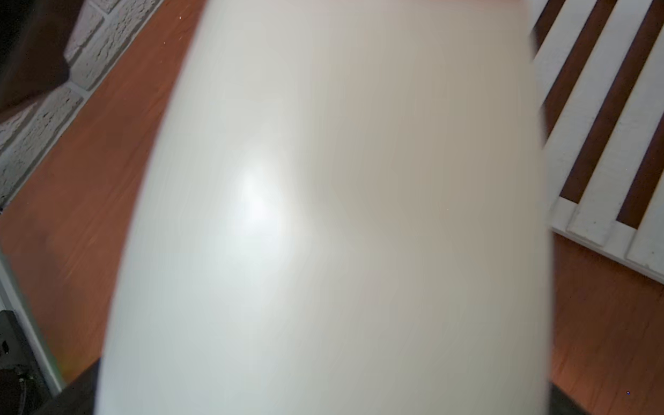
Subtracting the depth of the surface at (634, 140) from that of the surface at (113, 23) gives 22.3 cm.
From where the picture was taken, the surface at (599, 170) is about 24.2 cm away.
From the lens, the surface at (625, 301) is about 23.8 cm away.
Looking through the camera, the surface at (663, 240) is about 22.4 cm away.
The camera is separated from the surface at (129, 8) by 46.7 cm.
Measured point to point, the surface at (634, 140) and the surface at (129, 8) are 57.7 cm apart.
